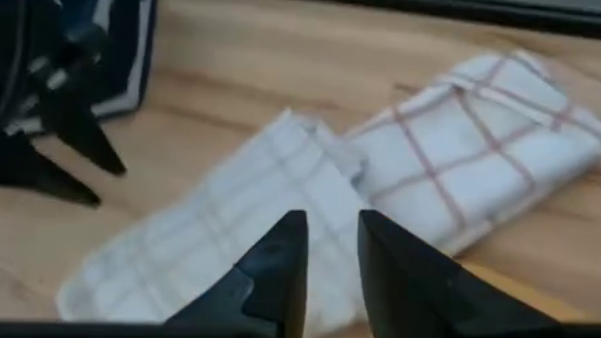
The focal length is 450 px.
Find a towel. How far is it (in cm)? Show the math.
Position in the image: (472, 149)
Opposite edges: (435, 80), (521, 212)
Apparent size = sqrt((521 - 435)^2 + (212 - 80)^2) = 158 px
Actual size ≈ 13.2 cm
Depth = focal length * actual size / apparent size = 450 * 13.2 / 158 = 37.6 cm
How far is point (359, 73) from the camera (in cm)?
45.8
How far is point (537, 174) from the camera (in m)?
0.32
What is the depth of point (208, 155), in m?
0.45
